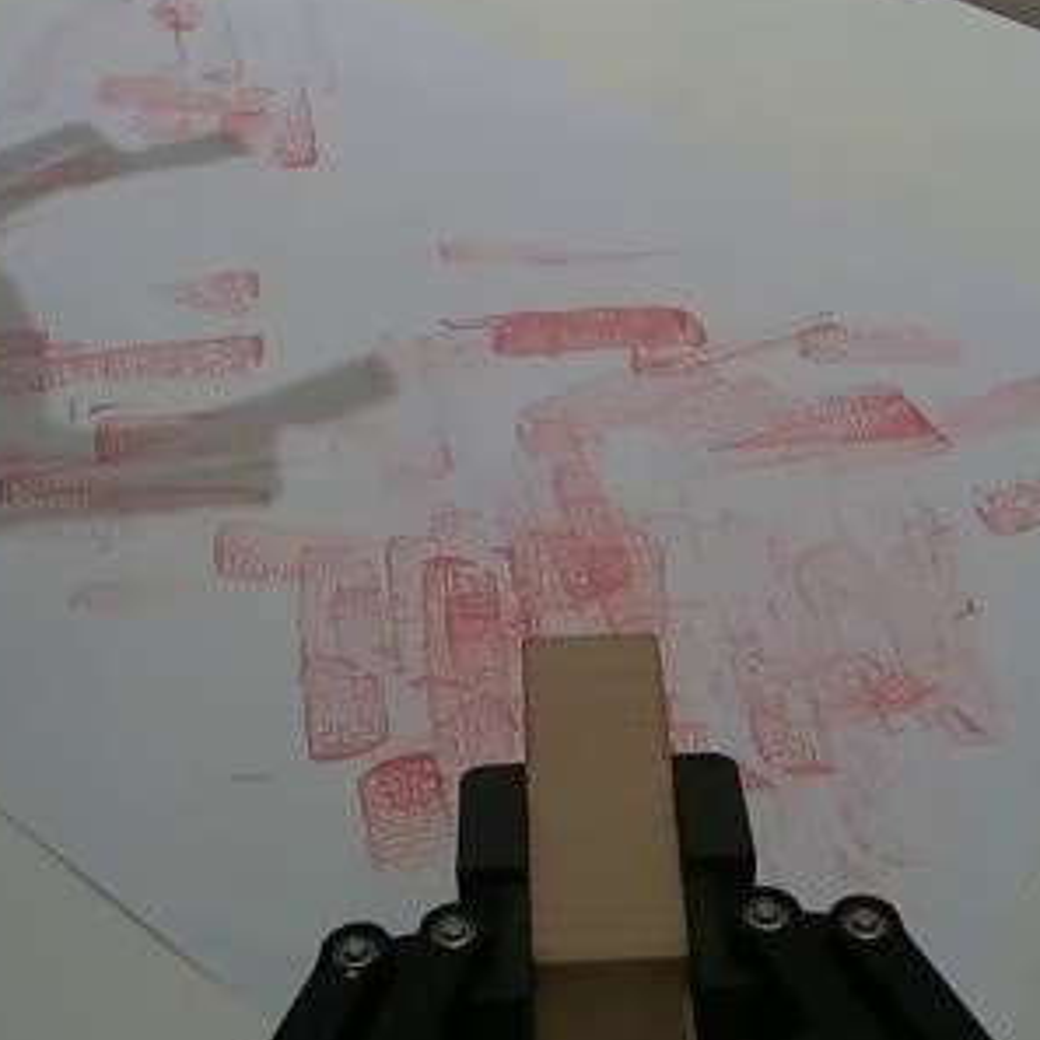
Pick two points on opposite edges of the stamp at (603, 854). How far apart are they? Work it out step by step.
True span ≈ 1.7 cm
Edges: (525, 858), (679, 852)
Apparent span = √((679 - 525)² + (858 - 852)²) = 154 px
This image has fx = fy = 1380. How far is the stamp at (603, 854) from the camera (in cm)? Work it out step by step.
Distance from the camera = focal length · true span / apparent span = 1380 · 1.7 / 154 = 15.2 cm
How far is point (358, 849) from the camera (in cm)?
19.2
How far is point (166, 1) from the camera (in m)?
0.35
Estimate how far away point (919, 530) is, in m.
0.24
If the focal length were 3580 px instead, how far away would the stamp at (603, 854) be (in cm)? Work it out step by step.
Distance from the camera = focal length · true span / apparent span = 3580 · 1.7 / 154 = 39.5 cm
